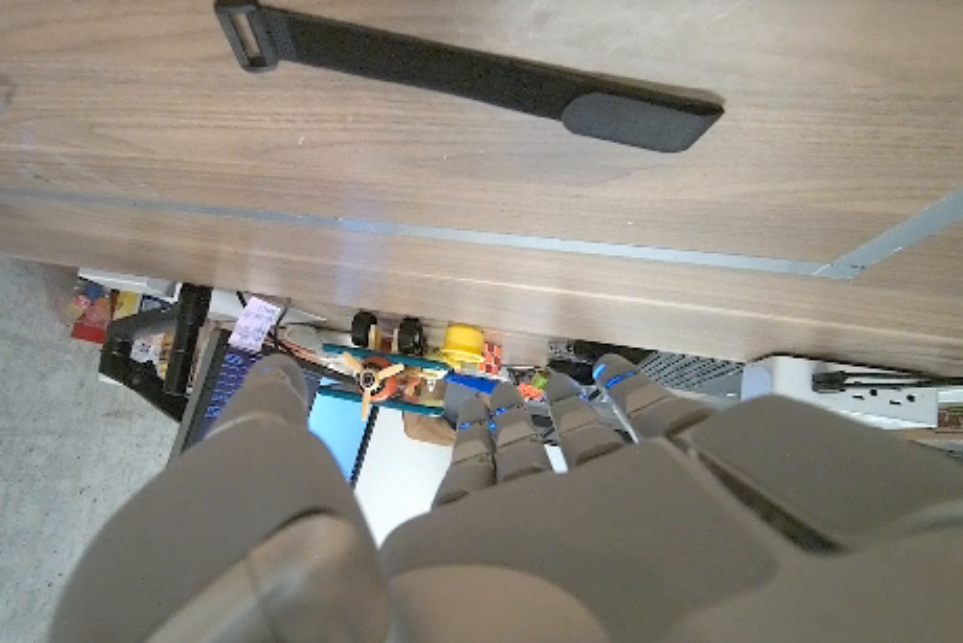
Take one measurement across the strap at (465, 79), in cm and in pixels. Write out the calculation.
Actual size ≈ 20.0 cm
Endpoints: (223, 27), (704, 132)
Size in pixels = sqrt((704 - 223)^2 + (132 - 27)^2) = 492 px
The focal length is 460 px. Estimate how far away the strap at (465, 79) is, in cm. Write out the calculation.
Depth = focal length * actual size / size in pixels = 460 * 20.0 / 492 = 18.7 cm
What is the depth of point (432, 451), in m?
2.25
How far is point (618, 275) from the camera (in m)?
0.36
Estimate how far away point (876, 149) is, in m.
0.19
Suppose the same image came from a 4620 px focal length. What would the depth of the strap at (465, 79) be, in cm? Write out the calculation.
Depth = focal length * actual size / size in pixels = 4620 * 20.0 / 492 = 187.8 cm
